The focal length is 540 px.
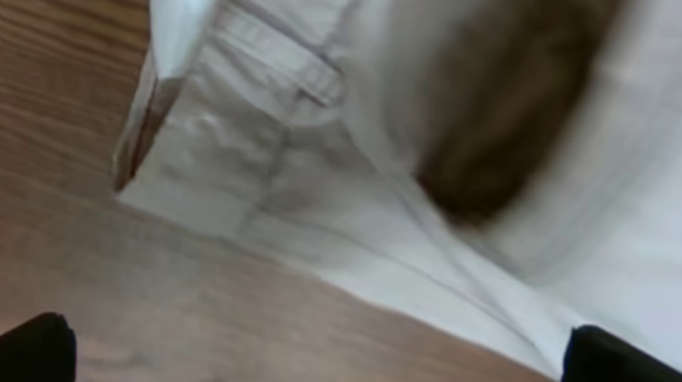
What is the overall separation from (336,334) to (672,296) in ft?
0.504

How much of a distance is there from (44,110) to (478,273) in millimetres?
195

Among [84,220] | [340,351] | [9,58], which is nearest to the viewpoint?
[9,58]

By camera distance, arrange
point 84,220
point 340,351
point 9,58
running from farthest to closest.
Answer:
point 340,351
point 84,220
point 9,58

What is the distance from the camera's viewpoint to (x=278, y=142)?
0.731 ft

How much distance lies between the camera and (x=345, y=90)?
0.217m

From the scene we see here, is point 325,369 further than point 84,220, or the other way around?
point 325,369

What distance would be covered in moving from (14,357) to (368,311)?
0.190 m

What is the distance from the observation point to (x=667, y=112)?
219mm

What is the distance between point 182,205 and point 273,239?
4.2 centimetres

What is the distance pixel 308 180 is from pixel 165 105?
2.60 inches

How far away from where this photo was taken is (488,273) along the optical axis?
240 mm

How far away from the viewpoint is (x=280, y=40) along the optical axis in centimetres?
20.9

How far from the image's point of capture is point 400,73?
216mm

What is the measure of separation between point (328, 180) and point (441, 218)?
50 mm

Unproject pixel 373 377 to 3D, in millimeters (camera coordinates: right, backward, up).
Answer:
(15, -269, -90)

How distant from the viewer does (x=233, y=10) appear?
204 millimetres

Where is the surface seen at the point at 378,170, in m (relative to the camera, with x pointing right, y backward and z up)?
(0.016, -0.228, 0.009)

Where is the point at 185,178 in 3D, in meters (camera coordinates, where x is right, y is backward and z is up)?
(-0.066, -0.226, 0.005)

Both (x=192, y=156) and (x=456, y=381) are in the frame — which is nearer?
(x=192, y=156)

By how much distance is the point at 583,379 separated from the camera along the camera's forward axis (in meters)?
0.092

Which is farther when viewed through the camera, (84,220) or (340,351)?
(340,351)

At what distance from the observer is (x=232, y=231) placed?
236 mm
